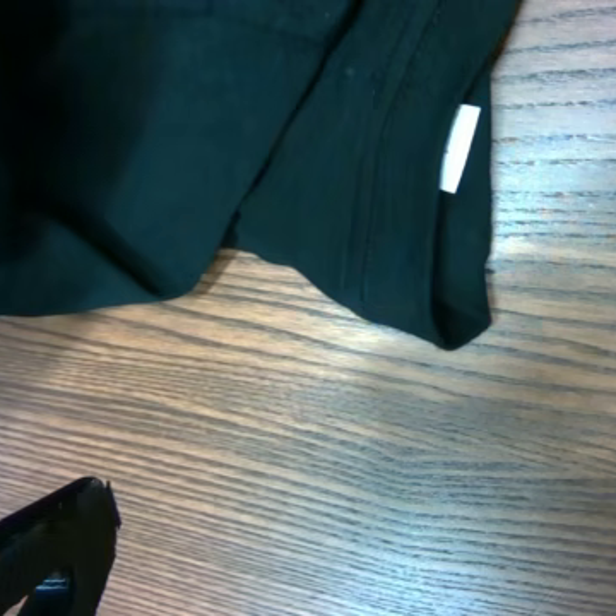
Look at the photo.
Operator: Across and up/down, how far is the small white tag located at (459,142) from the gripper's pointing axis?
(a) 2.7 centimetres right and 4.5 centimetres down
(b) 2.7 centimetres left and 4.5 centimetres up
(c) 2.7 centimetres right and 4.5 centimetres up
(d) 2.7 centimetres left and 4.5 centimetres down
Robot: c
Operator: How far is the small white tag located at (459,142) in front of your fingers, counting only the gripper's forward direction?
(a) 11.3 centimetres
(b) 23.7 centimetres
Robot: a
